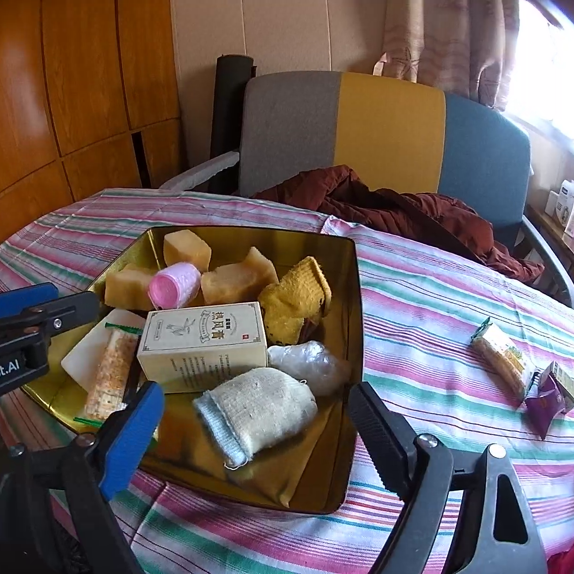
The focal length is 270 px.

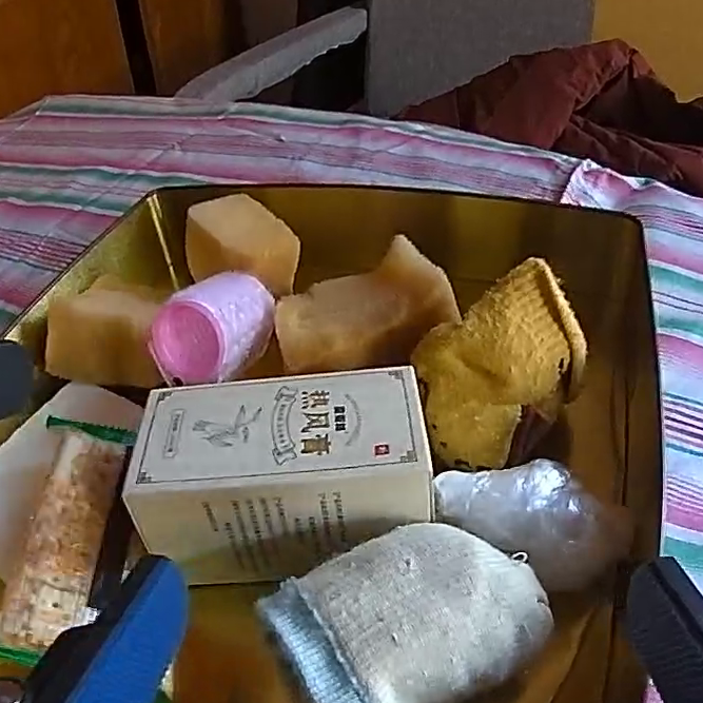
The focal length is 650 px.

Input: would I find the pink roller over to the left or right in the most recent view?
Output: Left
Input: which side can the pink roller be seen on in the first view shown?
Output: Left
